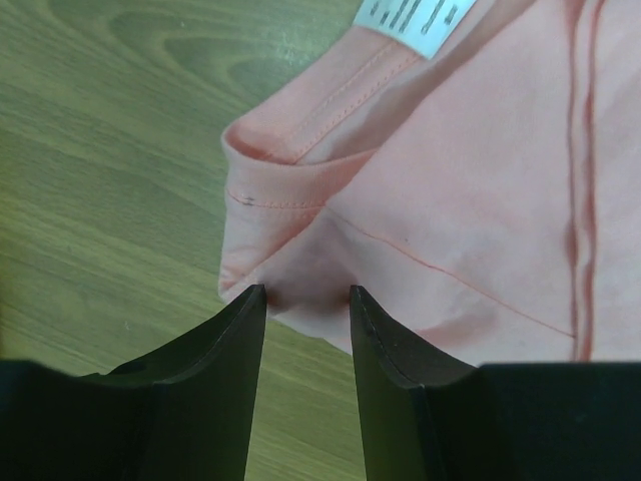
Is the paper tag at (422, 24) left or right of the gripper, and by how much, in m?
0.037 meters right or so.
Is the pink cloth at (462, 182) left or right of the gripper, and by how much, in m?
0.058 meters right or so.
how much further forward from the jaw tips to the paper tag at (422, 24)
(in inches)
Estimated 1.9 inches.
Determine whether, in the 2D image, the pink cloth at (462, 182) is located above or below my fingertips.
In the 2D image, the pink cloth at (462, 182) is above the fingertips.
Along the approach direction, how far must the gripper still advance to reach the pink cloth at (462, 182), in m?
About 0.031 meters.
